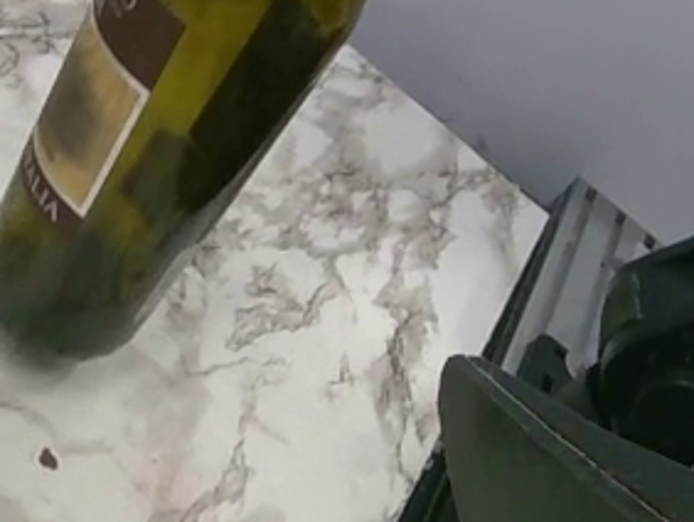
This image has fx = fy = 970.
How far does the camera sit from point (33, 441), in centimetres? Just the number.
Answer:
37.9
How far does the camera sit from point (402, 272), in centimetres? Just the number.
Answer:
60.1
How far does the camera sit from point (476, 272), in centimetres? Just the number.
Answer:
64.7
How far does the camera sit from point (220, 65), in centimetres? Just the number.
Answer:
27.7
How far does the camera sit from point (673, 262), in centimetres? Just the number.
Answer:
48.8
